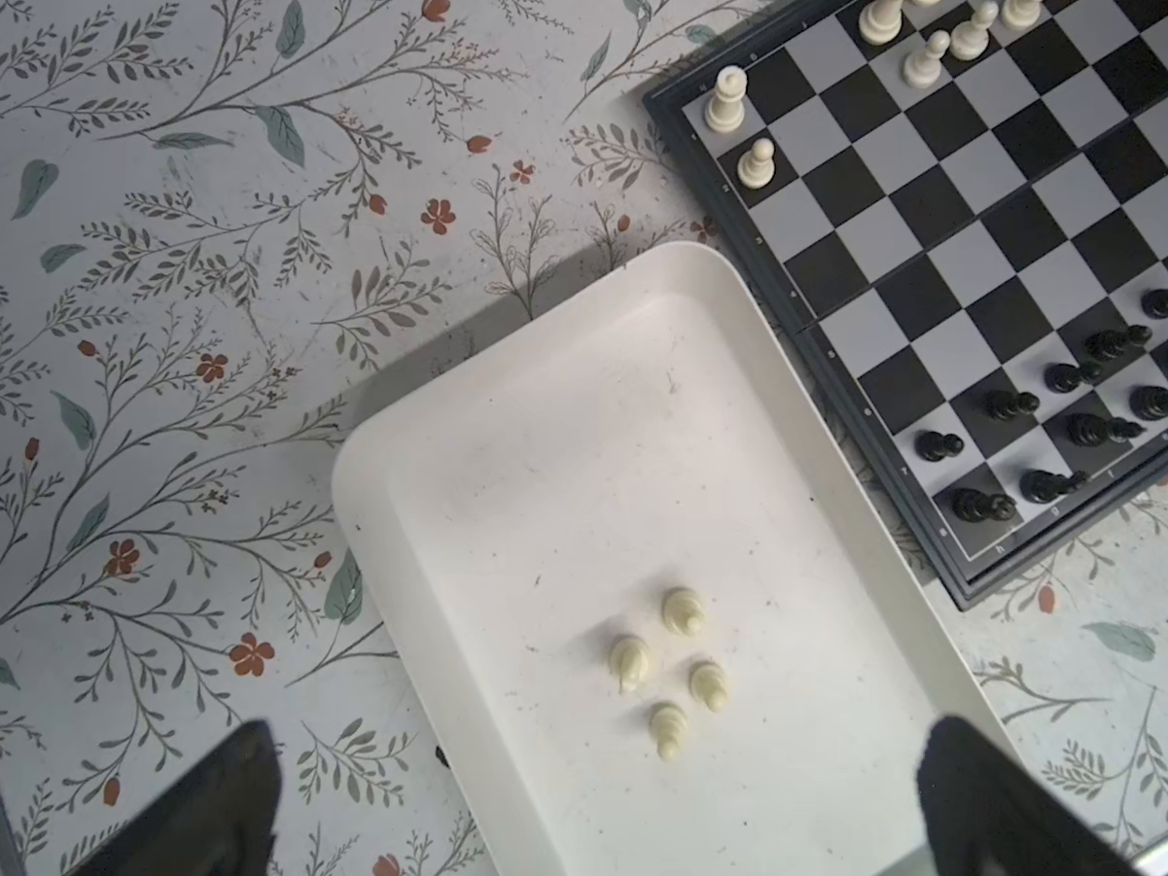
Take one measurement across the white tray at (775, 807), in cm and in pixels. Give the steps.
Real size ≈ 19.0 cm
Edges: (466, 802), (896, 553)
Size in pixels = √((896 − 466)² + (802 − 553)²) = 497 px
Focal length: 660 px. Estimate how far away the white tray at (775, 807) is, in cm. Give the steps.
Distance = focal length × real size ÷ size in pixels = 660 × 19.0 ÷ 497 = 25.2 cm
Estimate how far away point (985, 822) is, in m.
0.080
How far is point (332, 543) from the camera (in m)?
0.300
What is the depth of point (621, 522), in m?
0.292
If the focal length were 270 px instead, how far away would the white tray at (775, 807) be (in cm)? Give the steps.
Distance = focal length × real size ÷ size in pixels = 270 × 19.0 ÷ 497 = 10.3 cm
